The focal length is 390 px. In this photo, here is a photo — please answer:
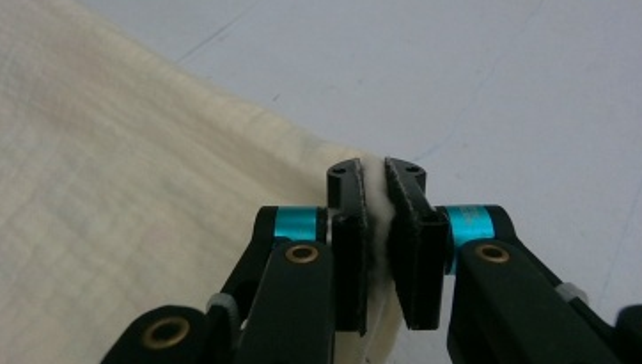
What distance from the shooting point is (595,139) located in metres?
0.155

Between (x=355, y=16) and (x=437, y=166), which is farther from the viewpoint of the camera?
(x=355, y=16)

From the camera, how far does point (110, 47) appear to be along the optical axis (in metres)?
0.200

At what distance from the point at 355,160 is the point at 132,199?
97 mm

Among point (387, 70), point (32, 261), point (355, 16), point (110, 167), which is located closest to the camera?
point (32, 261)

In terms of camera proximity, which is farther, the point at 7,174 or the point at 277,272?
the point at 7,174

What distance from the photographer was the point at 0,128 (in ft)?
0.593

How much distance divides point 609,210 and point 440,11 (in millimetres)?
131

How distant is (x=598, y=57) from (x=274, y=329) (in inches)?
8.13

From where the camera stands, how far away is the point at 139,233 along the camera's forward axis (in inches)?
5.75

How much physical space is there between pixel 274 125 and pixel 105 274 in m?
0.084

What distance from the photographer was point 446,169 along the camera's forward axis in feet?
0.498

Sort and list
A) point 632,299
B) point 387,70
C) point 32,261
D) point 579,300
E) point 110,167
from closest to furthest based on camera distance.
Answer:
point 579,300
point 632,299
point 32,261
point 110,167
point 387,70

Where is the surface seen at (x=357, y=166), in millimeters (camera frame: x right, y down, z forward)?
(10, -4, 102)

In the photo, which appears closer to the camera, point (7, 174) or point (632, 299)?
point (632, 299)

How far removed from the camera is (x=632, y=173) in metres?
0.146

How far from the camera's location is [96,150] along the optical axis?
6.69 inches

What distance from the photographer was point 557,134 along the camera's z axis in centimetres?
15.8

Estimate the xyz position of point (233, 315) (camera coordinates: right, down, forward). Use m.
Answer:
(-0.015, 0.022, 0.065)

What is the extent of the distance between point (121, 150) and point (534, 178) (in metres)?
0.171

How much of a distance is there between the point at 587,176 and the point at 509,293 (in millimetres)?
116

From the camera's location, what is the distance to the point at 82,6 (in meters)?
0.229

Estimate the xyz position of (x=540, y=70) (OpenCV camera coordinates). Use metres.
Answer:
(0.104, -0.053, 0.178)
